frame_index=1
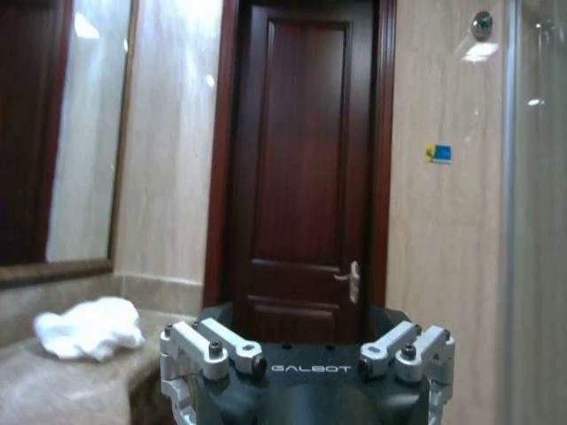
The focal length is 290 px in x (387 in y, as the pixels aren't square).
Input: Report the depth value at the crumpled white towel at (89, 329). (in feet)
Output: 2.7
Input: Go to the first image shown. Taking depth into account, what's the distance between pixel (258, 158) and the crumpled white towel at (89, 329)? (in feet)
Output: 2.8
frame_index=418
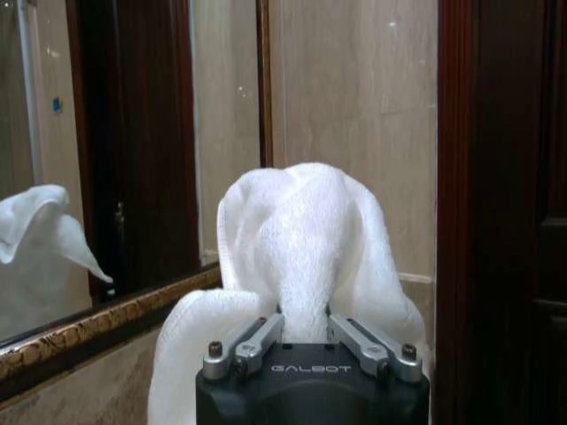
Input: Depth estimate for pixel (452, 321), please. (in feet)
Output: 2.0
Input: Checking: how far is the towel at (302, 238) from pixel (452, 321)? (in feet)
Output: 1.7
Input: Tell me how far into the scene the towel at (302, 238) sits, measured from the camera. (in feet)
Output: 0.7
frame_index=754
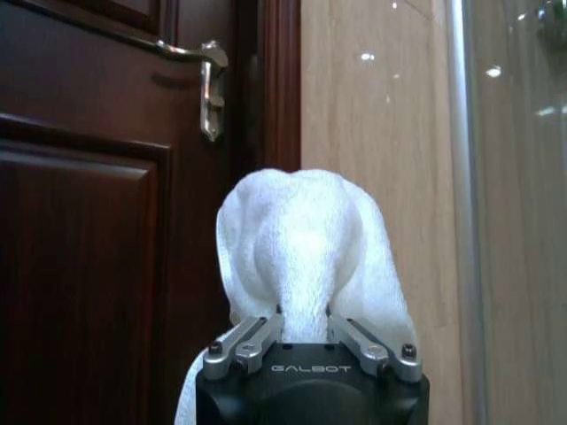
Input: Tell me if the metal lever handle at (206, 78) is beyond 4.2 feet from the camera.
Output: No
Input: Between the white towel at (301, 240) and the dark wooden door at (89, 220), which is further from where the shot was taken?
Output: dark wooden door
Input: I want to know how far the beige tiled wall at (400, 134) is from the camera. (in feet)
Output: 2.0
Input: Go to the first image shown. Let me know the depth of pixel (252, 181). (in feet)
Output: 4.5
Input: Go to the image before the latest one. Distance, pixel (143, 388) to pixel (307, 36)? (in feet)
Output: 2.3
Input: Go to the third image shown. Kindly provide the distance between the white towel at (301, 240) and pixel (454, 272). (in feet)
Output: 2.0
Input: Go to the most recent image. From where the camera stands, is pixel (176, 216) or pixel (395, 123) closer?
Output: pixel (176, 216)
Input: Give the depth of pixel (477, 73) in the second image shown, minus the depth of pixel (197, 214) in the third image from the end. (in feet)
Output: -2.2
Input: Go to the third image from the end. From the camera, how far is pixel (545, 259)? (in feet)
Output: 3.5
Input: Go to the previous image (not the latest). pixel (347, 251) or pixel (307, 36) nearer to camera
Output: pixel (347, 251)
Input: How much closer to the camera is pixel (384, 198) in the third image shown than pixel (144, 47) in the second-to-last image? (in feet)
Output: 1.9
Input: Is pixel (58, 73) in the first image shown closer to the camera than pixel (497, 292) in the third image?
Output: No
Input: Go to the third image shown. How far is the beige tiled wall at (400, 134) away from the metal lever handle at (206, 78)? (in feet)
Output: 1.3
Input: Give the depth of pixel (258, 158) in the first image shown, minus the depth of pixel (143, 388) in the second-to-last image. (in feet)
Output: 3.2
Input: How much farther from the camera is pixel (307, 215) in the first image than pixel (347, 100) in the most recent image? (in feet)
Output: 2.7
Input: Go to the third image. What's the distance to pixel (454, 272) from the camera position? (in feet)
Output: 2.2
